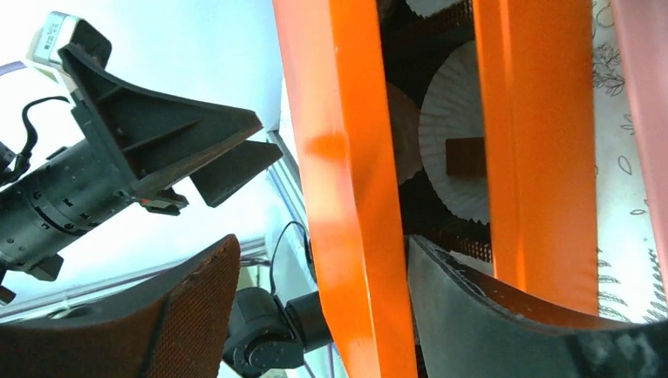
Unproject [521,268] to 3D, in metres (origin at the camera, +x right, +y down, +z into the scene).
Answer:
(0.070, 0.030, 0.142)

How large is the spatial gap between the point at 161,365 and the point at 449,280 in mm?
69

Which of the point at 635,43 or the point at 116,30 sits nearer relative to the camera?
the point at 635,43

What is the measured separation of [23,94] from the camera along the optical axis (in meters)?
0.424

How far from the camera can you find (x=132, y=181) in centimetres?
20.7

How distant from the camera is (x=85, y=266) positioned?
2.101ft

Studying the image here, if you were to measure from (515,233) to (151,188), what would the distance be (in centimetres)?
19.0

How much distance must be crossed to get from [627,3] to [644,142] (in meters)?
0.051

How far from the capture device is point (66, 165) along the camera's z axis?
0.809 feet

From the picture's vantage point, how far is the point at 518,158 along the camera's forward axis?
13.6 centimetres

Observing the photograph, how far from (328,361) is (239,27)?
1.613ft

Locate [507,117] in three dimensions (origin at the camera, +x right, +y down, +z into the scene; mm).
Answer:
(62, -26, 136)

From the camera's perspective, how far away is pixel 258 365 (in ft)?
1.228

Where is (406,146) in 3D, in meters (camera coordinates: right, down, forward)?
(0.050, -0.029, 0.262)

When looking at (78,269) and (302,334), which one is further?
(78,269)

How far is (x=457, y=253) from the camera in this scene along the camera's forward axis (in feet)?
0.624

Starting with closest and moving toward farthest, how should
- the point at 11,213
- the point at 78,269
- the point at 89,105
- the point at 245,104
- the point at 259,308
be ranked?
the point at 89,105
the point at 11,213
the point at 259,308
the point at 245,104
the point at 78,269

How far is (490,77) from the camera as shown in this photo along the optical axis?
0.136m

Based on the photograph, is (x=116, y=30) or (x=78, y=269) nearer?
(x=116, y=30)

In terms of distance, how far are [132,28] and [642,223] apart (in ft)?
1.616

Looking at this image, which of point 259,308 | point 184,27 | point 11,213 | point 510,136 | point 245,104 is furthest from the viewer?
point 245,104

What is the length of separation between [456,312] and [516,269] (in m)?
0.066

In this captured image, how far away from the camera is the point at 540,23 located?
13.9cm
